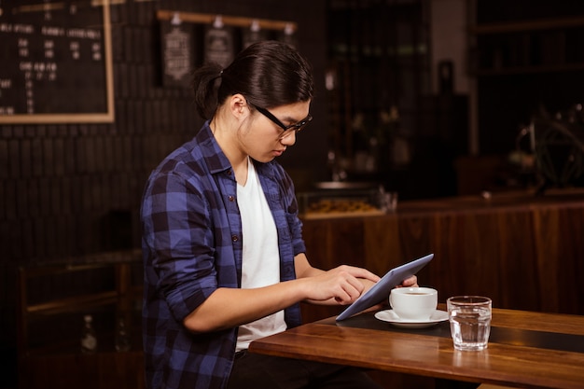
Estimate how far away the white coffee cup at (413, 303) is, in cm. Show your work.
Opposite edges: (389, 303), (437, 303)
Actual size ≈ 12.2 cm
Size in the image = 437 - 389 = 48 px
Focal length ≈ 850 px
Depth = focal length · actual size / size in the image = 850 · 12.2 / 48 = 216.0 cm
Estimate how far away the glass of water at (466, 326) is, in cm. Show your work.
Opposite edges: (469, 295), (469, 351)
Actual size ≈ 12.3 cm
Size in the image = 351 - 295 = 56 px
Depth = focal length · actual size / size in the image = 850 · 12.3 / 56 = 186.7 cm
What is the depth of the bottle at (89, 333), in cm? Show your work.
Opposite edges: (89, 314), (89, 352)
Actual size ≈ 16.8 cm
Size in the image = 352 - 314 = 38 px
Depth = focal length · actual size / size in the image = 850 · 16.8 / 38 = 375.8 cm
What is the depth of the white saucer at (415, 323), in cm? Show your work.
Opposite edges: (374, 317), (448, 317)
Actual size ≈ 18.9 cm
Size in the image = 448 - 374 = 74 px
Depth = focal length · actual size / size in the image = 850 · 18.9 / 74 = 217.1 cm
